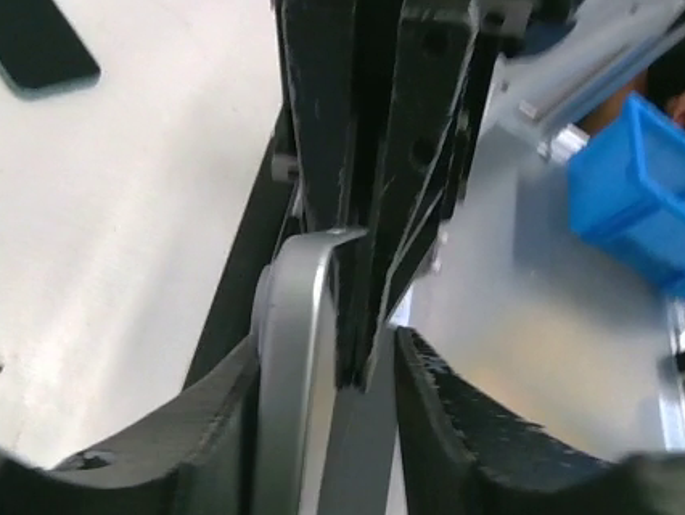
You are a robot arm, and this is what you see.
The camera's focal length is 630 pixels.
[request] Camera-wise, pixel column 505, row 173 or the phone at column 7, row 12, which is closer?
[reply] The closer one is the phone at column 7, row 12.
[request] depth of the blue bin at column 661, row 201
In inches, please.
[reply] The blue bin at column 661, row 201 sits about 26.6 inches away.
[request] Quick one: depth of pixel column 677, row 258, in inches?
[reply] Estimated at 29.3 inches.
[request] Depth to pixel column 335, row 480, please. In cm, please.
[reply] About 43.6 centimeters from the camera.
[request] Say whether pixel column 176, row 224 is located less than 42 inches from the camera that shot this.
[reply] Yep
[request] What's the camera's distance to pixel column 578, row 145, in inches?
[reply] I'd estimate 34.1 inches.
